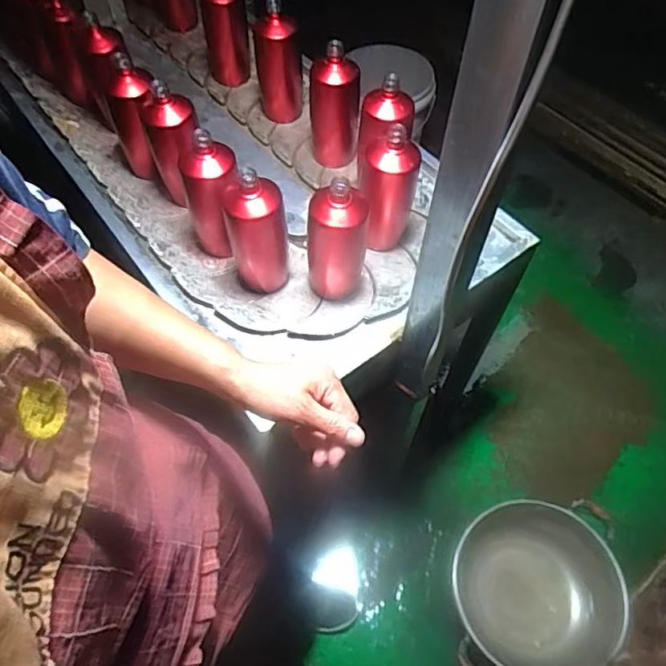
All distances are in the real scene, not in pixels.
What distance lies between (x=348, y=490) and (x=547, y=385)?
0.621 meters

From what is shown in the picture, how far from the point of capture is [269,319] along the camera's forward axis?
0.826 meters

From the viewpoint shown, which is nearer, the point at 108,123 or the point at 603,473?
the point at 108,123

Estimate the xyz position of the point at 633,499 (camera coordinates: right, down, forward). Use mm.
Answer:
(733, 406, 1362)

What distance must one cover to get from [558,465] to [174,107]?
1.216 m

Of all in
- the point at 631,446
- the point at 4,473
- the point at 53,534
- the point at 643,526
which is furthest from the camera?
the point at 631,446

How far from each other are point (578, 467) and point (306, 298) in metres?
0.958

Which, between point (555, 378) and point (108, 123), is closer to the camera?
point (108, 123)

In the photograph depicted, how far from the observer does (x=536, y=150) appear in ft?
6.229

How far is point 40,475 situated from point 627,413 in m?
1.555

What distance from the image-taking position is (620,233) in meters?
1.819

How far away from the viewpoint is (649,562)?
4.151 ft

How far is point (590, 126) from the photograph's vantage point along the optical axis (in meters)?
1.778

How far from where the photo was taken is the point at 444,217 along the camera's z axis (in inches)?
22.55

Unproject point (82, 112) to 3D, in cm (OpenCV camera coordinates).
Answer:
(-47.9, -42.1, 106.8)

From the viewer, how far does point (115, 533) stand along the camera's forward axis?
0.326 m

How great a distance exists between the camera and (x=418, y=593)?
126.2 cm

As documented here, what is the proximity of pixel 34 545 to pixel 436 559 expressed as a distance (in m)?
1.187

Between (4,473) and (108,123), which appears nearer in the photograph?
(4,473)

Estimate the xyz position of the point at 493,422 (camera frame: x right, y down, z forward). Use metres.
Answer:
(0.432, 0.241, 1.507)

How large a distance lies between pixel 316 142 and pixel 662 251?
1356mm

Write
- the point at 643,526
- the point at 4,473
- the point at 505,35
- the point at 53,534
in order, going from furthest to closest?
the point at 643,526
the point at 505,35
the point at 53,534
the point at 4,473

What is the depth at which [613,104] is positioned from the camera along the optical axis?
1.712 m
